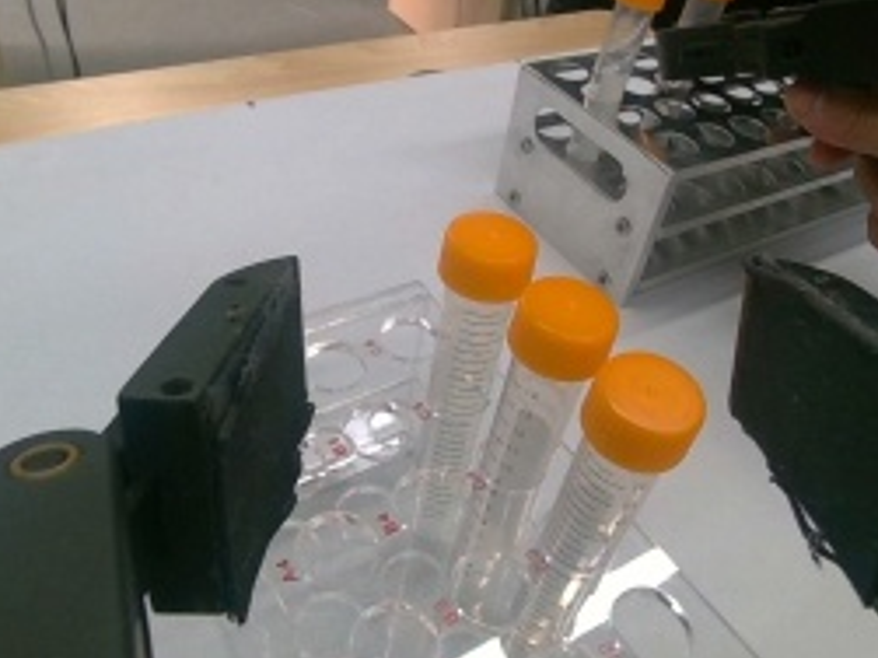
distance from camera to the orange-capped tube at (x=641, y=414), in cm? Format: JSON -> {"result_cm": 13.4}
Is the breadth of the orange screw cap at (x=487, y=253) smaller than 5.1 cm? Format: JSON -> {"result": true}
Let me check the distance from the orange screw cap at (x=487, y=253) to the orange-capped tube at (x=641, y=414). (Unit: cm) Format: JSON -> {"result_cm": 4.9}
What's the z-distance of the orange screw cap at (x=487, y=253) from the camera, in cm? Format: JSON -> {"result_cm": 16.3}
